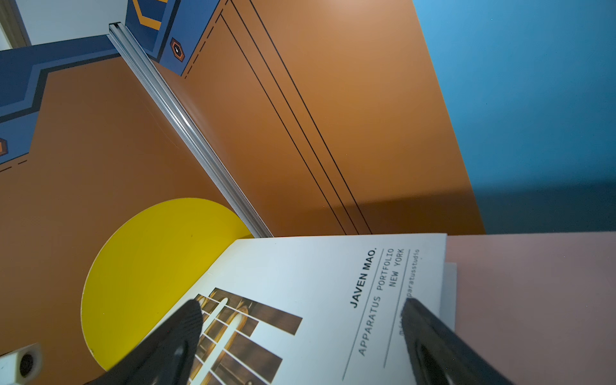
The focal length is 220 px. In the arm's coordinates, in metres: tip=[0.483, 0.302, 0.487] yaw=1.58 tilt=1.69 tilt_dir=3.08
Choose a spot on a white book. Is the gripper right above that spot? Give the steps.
White book: at (302, 300)
Where the gripper would land: (340, 368)
Error right in the picture ~ -0.019 m
Error up in the picture ~ 0.047 m
Picture right, in the arm's axes = (cos(yaw), sin(yaw)) = (cos(1.58), sin(1.58)) = (-0.009, 1.000)
Picture up, in the arm's axes = (-sin(yaw), cos(yaw)) = (-1.000, -0.009)
Move = error right * picture right + error up * picture up = -0.019 * (-0.009, 1.000) + 0.047 * (-1.000, -0.009) = (-0.047, -0.019) m
Goal = tip + move = (0.483, 0.302) + (-0.047, -0.019) = (0.436, 0.283) m
Distance to move = sqrt((-0.047)**2 + (-0.019)**2) = 0.051 m
Lined up (within 0.02 m)? 0.051 >= 0.02, so no
